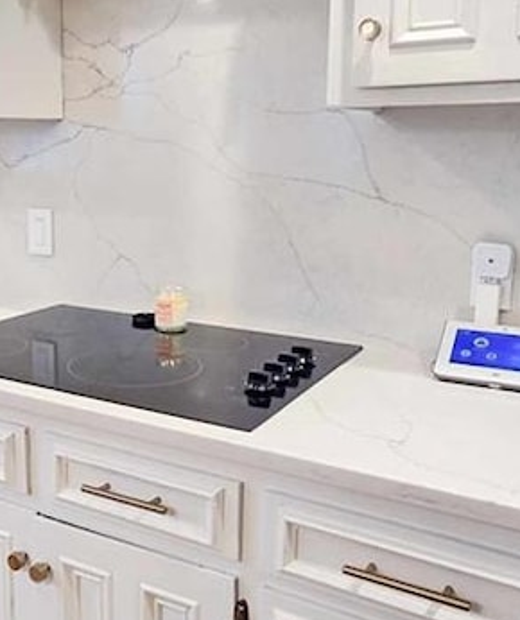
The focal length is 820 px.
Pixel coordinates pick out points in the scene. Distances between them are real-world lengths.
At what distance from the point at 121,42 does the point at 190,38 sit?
190 millimetres

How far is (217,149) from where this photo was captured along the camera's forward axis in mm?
1830

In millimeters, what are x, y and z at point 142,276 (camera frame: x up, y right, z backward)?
(80, -287, -1960)

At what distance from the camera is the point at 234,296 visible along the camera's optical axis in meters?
1.86

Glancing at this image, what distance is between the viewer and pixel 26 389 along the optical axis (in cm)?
141

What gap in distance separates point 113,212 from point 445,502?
3.86 ft

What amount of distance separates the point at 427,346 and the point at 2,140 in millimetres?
1194

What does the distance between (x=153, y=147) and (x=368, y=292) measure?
1.98ft

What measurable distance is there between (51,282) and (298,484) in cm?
112

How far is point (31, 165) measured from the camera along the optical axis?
206 centimetres

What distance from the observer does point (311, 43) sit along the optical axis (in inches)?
67.2

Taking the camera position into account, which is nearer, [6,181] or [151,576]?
[151,576]

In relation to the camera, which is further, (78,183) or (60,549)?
(78,183)

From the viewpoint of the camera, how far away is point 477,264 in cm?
163

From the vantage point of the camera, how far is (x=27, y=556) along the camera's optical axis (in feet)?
4.79

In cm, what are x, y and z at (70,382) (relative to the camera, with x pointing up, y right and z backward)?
(-13, -34, -145)

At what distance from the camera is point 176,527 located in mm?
1307

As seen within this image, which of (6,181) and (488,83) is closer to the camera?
(488,83)

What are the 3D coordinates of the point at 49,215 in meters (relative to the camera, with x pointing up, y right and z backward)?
(0.24, -0.54, -2.05)

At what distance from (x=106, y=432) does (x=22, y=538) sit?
1.02 feet

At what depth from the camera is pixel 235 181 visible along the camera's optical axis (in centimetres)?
182

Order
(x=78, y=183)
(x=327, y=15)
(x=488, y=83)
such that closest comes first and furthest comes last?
(x=488, y=83), (x=327, y=15), (x=78, y=183)

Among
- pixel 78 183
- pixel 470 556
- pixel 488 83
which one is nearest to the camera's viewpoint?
pixel 470 556
